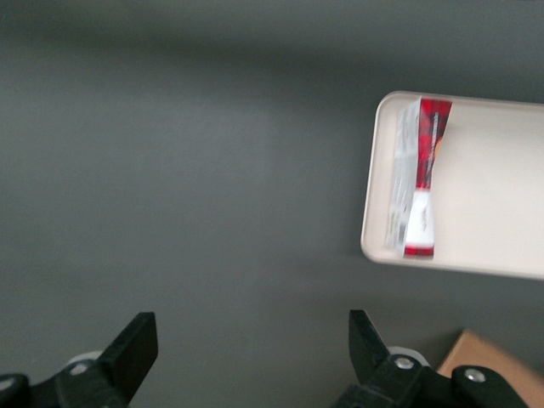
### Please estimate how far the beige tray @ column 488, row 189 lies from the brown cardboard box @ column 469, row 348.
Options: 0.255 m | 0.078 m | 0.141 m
0.255 m

